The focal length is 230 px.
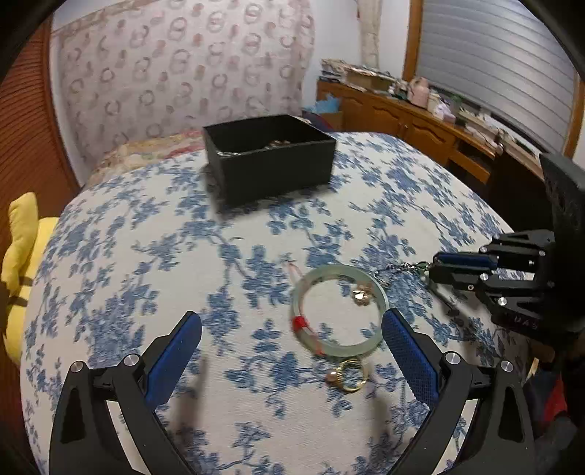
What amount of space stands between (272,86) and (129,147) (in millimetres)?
1394

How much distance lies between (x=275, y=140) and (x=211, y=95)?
1819mm

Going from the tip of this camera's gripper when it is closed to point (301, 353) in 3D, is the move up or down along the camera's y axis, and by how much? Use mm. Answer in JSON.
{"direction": "down", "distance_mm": 31}

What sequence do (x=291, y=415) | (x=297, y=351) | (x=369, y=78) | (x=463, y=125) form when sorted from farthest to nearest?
(x=369, y=78), (x=463, y=125), (x=297, y=351), (x=291, y=415)

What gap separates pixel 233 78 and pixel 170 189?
1916 millimetres

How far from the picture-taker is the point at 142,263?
16.9cm

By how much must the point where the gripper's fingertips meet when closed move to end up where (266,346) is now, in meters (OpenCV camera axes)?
(-0.016, 0.027, 0.001)

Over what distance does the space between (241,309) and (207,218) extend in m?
0.107

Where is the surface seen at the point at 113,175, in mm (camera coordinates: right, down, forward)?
(-845, -346, 775)

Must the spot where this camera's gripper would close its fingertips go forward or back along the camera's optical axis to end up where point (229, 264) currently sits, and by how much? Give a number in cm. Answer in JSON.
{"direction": "forward", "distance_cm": 4.4}

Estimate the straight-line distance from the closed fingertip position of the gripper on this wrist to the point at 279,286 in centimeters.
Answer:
3.5

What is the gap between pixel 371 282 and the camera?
16.4cm

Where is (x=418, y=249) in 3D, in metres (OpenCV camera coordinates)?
(0.124, 0.000, 0.197)

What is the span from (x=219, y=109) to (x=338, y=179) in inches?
76.14

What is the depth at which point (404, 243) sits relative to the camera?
0.201 metres

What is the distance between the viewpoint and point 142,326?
0.131 meters

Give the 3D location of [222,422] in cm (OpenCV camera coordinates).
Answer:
(-4.0, 10.0, 9.6)

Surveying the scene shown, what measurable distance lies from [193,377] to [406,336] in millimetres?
122

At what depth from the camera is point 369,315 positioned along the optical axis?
0.492 ft

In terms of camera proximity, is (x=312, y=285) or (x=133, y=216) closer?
(x=312, y=285)

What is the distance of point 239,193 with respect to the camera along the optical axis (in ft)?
0.703

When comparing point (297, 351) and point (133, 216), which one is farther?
point (133, 216)

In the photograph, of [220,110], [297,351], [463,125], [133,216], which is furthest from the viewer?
[220,110]

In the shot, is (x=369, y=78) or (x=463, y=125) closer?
(x=463, y=125)

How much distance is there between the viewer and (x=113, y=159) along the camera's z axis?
0.854 m

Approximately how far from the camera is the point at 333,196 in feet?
0.806

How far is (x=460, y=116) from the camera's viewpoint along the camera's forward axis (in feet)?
3.485
